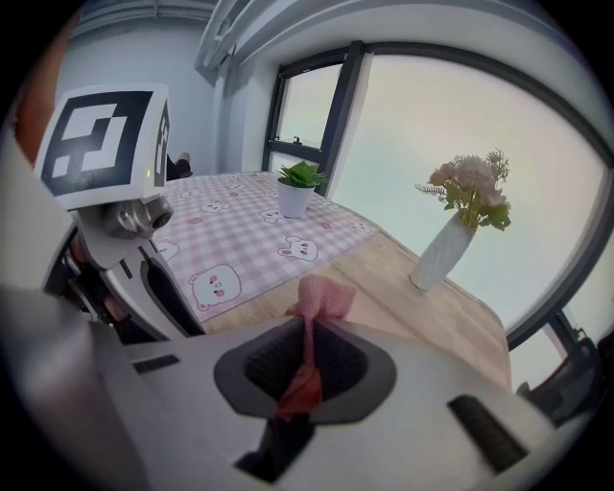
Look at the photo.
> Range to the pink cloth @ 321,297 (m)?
approx. 0.114 meters
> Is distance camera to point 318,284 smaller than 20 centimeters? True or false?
true
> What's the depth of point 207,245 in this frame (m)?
approx. 0.265 meters
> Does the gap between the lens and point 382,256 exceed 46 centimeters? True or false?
false
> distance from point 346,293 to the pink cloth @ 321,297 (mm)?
approx. 22 millimeters
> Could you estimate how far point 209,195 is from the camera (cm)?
approx. 45.5 centimeters
